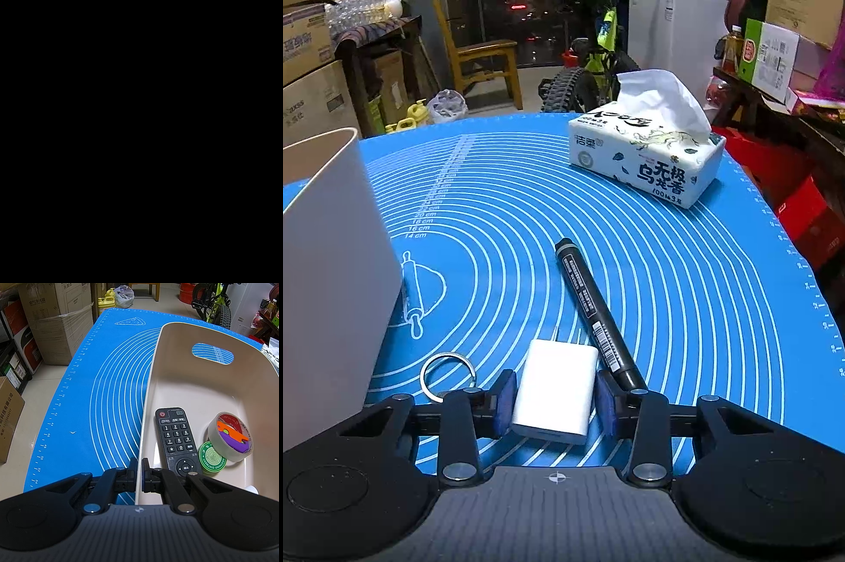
the marker near [594, 305] depth ... 18.5cm
farther target (the mat near [689, 277], the surface at [632, 197]) ... the surface at [632, 197]
far object the charger near [556, 392] vs the surface at [654, 196] ... the surface at [654, 196]
